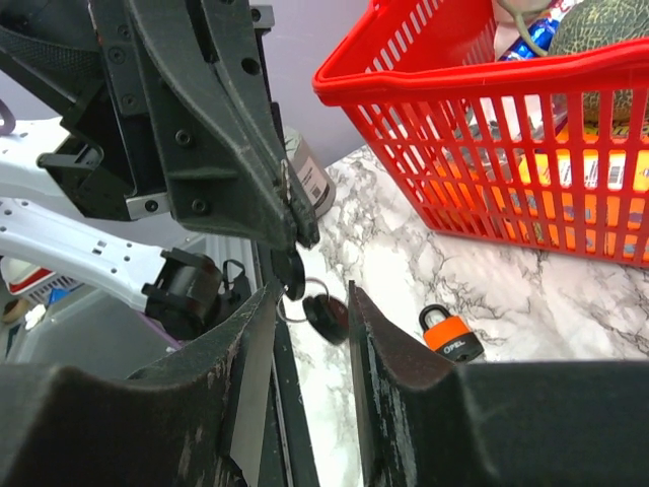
Query: Where along the depth axis is the point at <368, 94>, counting from the camera? I need it in inches. Digits only.
Result: 12.3
Query: Based on this photo, what's the distance between the point at <307, 406> and the point at <621, 257>? I need it in inches. Digits only.
Result: 13.2
Query: How far is the point at <227, 152> from me, looking through this camera? I need it in inches. Digits only.
Result: 6.0
Query: Which of these two is further from the camera: the point at <307, 406>, the point at <621, 257>?
Result: point at <307, 406>
Query: Tell me the distance between the camera and the point at <145, 377>. I need it in inches. Digits only.
Result: 2.8
Query: Next: the point at <474, 19> or the point at <162, 226>, which is closer to the camera?
Result: point at <474, 19>
Query: Compute the norm of the vector from the point at <227, 152> to the point at <368, 94>. I need it in inches. Digits only.
Result: 7.6
